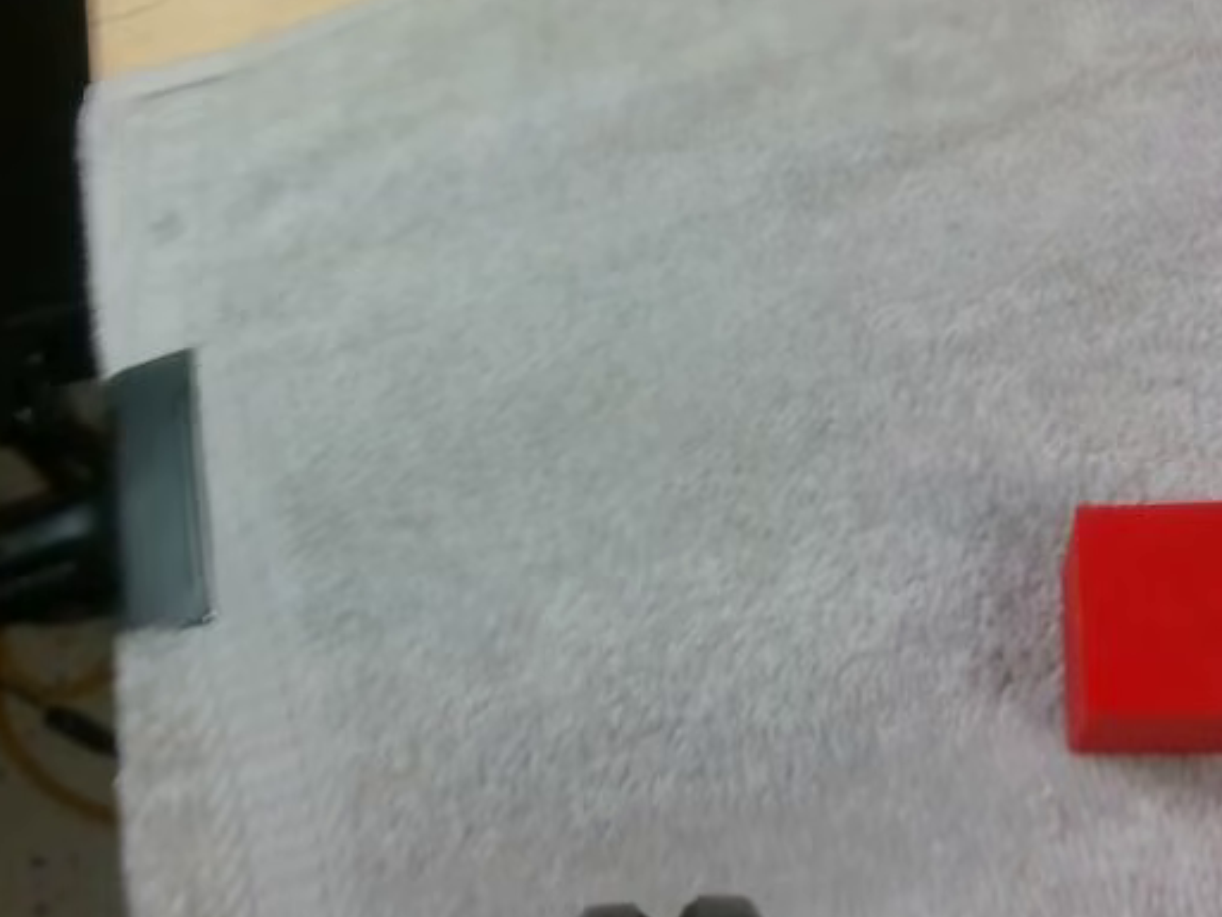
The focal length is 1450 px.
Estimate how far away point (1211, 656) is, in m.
0.246
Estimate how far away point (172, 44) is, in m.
0.383
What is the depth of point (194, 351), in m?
0.354
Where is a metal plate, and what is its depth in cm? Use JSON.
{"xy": [163, 494], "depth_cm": 34.4}
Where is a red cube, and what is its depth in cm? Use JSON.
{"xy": [1185, 627], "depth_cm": 24.8}
